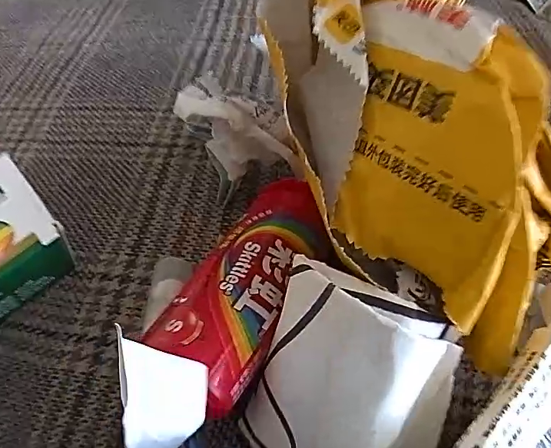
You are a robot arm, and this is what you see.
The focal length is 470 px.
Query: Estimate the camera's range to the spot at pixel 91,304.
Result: It's about 17.0 cm away.
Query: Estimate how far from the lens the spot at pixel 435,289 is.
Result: About 11.7 cm from the camera.
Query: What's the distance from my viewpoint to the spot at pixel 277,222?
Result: Roughly 15.7 cm.
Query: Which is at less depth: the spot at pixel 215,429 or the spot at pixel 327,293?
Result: It's the spot at pixel 327,293.
